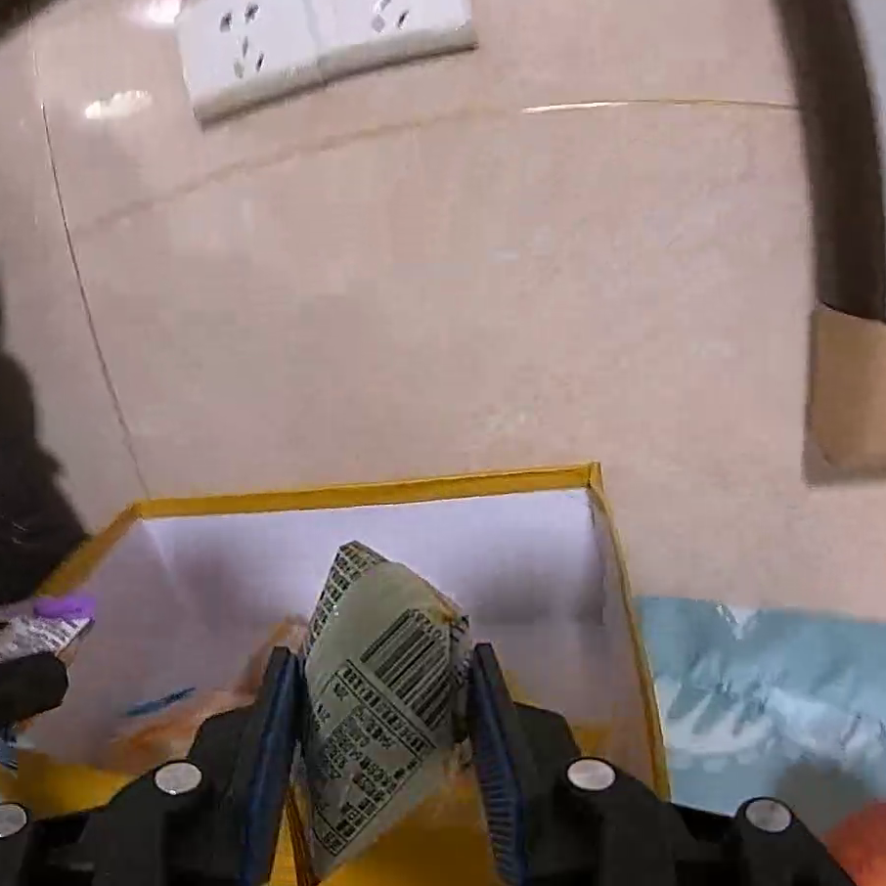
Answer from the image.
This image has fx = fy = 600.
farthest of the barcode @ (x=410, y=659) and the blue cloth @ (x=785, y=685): the blue cloth
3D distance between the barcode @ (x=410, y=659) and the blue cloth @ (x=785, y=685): 28.7 cm
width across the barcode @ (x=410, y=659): 1.8 cm
